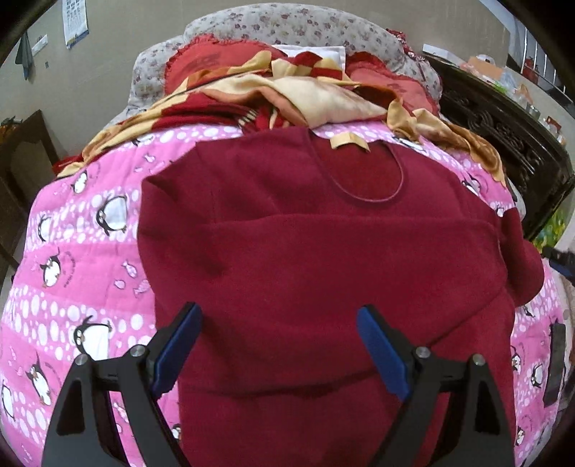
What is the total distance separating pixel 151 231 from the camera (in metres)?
0.149

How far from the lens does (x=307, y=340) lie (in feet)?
0.429

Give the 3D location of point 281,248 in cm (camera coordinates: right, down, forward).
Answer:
(0.3, 0.2, 15.5)

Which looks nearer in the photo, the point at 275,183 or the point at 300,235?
the point at 300,235

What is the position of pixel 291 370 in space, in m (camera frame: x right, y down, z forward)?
(0.009, 0.080, 0.125)

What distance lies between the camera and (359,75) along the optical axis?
1.872ft

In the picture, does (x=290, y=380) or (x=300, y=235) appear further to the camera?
(x=300, y=235)

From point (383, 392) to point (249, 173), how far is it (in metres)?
0.205

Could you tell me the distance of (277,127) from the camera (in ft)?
0.757

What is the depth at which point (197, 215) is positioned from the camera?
167 millimetres

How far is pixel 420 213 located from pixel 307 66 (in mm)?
381

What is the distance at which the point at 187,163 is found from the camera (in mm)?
176

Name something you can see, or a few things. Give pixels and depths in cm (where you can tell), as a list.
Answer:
- pink penguin quilt [79, 259]
- floral headboard [287, 25]
- round neckline [366, 179]: 19.3 cm

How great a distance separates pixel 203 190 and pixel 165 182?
3.5 centimetres

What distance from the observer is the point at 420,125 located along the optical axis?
0.340 m

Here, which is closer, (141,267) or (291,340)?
(291,340)

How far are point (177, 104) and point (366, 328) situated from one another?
0.349m

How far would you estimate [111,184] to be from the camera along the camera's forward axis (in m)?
0.200
